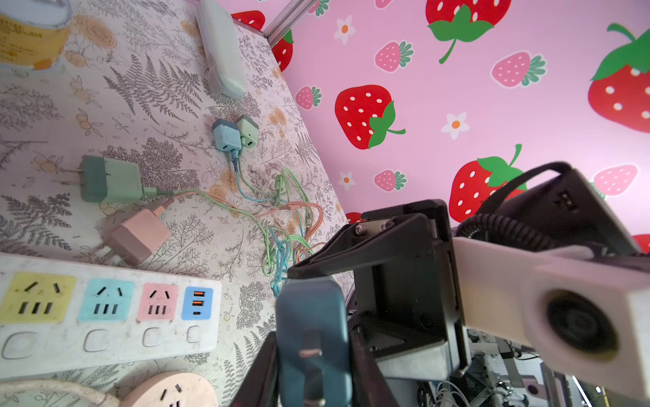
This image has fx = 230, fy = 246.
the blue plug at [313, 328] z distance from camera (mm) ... 83
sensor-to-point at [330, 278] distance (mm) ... 94
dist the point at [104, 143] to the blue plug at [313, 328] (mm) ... 329
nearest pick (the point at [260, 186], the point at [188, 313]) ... point at [188, 313]
